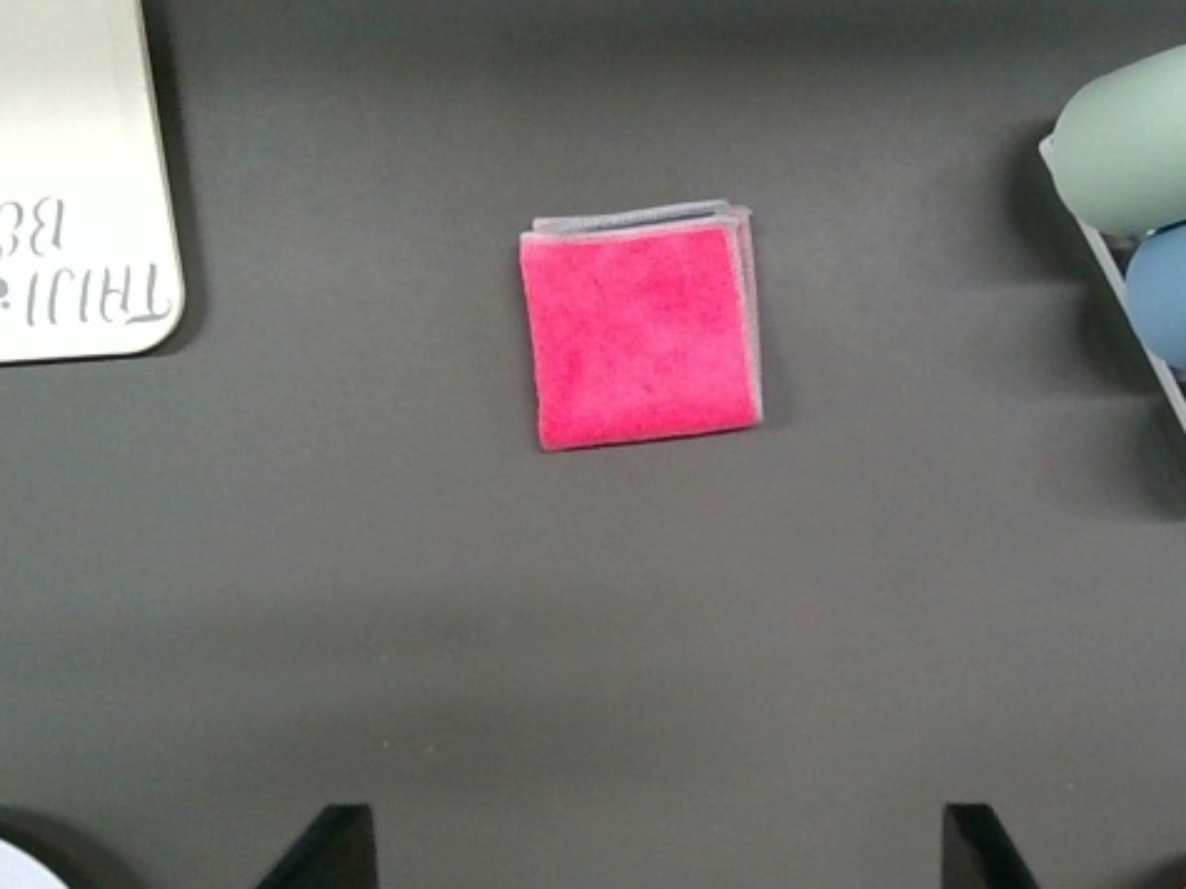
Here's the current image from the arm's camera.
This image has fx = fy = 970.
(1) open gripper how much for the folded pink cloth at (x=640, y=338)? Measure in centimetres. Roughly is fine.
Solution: 12 centimetres
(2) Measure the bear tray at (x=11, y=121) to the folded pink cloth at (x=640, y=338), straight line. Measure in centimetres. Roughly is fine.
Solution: 35 centimetres
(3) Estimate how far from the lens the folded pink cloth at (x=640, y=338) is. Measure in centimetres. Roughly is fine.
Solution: 51 centimetres
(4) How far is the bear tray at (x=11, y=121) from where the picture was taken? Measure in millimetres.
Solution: 505 millimetres
